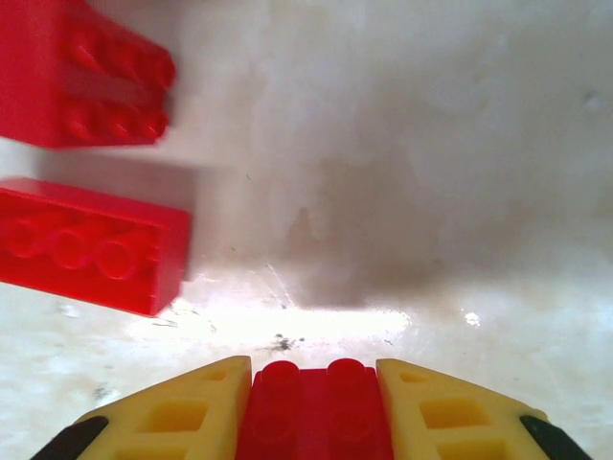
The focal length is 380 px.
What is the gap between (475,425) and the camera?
0.208ft

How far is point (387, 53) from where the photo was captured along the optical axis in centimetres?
11.3

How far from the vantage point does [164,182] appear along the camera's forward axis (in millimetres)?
131

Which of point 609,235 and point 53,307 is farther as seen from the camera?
point 53,307

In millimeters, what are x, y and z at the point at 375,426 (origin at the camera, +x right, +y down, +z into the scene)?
(14, 39, 76)

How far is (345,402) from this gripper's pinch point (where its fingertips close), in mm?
13

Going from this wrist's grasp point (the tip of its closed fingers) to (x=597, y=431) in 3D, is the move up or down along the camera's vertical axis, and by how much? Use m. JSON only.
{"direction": "down", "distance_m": 0.036}

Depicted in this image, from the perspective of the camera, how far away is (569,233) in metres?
0.119

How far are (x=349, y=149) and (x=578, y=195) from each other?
0.239ft

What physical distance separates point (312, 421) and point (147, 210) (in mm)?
81

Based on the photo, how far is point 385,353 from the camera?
137 mm

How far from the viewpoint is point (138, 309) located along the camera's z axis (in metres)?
0.117

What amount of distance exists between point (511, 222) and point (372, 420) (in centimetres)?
8.0

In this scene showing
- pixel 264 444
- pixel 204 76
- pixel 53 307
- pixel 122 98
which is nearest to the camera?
pixel 264 444

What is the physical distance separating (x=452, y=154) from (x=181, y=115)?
0.089 meters

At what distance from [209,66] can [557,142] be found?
11.1 centimetres

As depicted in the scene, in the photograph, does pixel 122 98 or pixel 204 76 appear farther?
pixel 204 76

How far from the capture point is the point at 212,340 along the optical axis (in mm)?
144

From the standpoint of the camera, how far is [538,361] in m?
0.131

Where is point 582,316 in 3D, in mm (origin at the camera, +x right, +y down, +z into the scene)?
(93, 28, 125)

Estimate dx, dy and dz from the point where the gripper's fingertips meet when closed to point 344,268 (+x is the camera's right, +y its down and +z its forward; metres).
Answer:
(0.012, -0.023, 0.038)

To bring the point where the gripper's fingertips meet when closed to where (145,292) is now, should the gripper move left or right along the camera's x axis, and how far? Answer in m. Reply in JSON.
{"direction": "left", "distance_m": 0.051}

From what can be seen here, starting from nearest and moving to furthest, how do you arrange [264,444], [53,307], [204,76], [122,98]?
[264,444] → [122,98] → [204,76] → [53,307]

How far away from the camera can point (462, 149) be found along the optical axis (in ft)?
0.385

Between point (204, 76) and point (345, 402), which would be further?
point (204, 76)

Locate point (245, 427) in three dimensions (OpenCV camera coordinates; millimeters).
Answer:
(-12, 39, 76)

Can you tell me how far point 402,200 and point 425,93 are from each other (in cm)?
3.4
